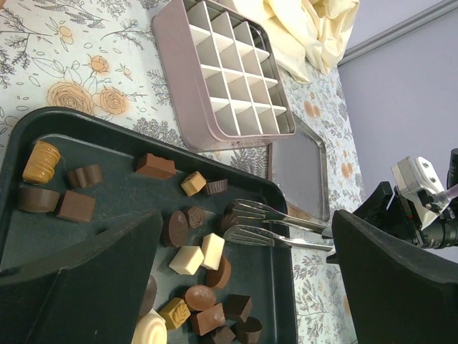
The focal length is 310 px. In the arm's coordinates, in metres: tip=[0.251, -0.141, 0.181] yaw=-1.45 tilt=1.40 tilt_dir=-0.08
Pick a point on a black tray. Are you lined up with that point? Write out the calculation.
Black tray: at (25, 236)
Going straight down, the gripper lands at: (90, 256)
Gap right in the image: about -0.050 m
Gap up in the image: about 0.007 m
Image right, in the arm's axes = (cos(yaw), sin(yaw)) = (cos(-1.45), sin(-1.45)) = (0.121, -0.993)
Image up, in the arm's axes = (-sin(yaw), cos(yaw)) = (0.993, 0.121)
Move = gap right * image right + gap up * image up = -0.050 * (0.121, -0.993) + 0.007 * (0.993, 0.121) = (0.001, 0.050) m
Goal = tip + move = (0.251, -0.141) + (0.001, 0.050) = (0.252, -0.091) m
Length of the move = sqrt(0.001^2 + 0.050^2) = 0.050 m
Lined up (within 0.02 m)? 0.050 >= 0.02, so no
